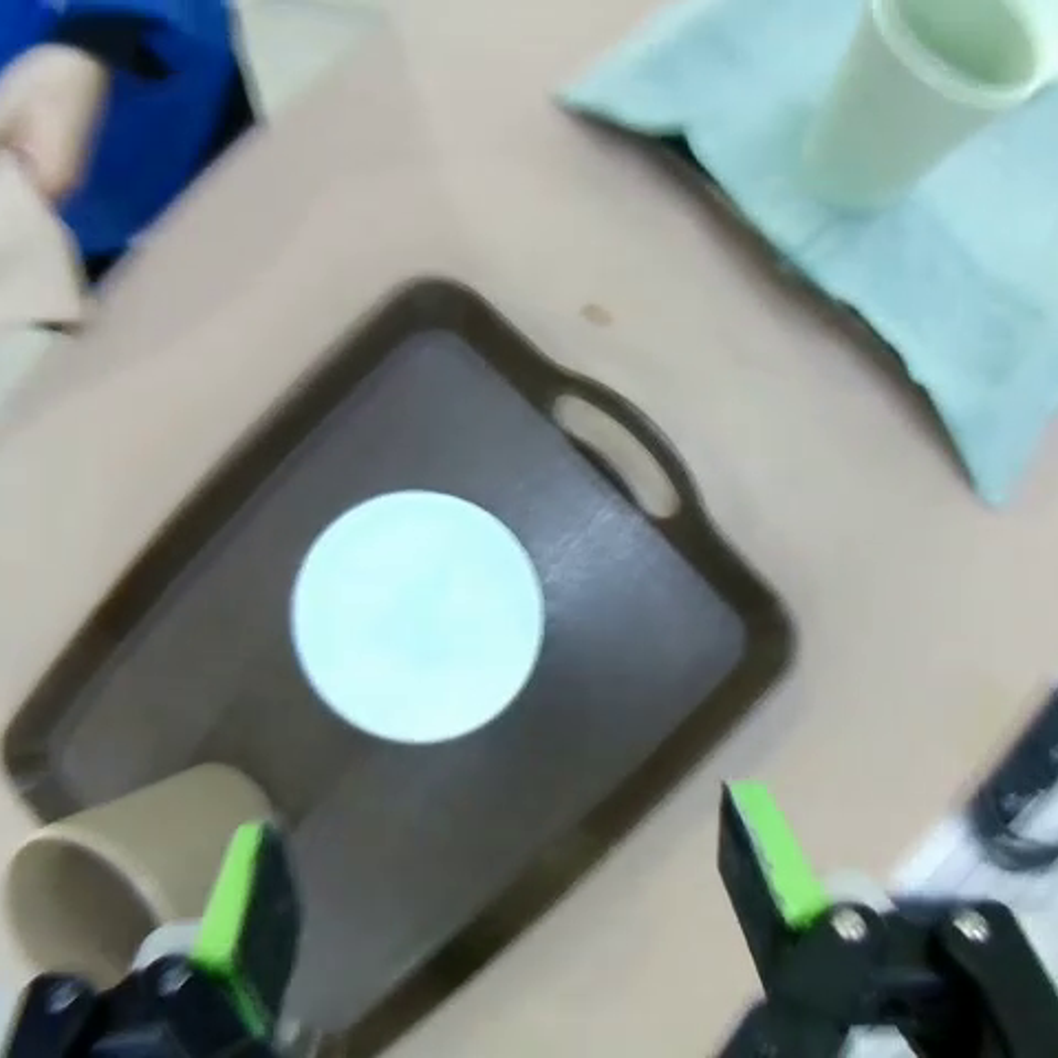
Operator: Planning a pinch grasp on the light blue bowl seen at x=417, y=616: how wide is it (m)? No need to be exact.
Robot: 0.12 metres
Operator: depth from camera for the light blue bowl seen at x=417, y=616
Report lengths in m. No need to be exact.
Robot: 0.36 metres
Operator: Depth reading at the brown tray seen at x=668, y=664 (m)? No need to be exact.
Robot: 0.42 metres
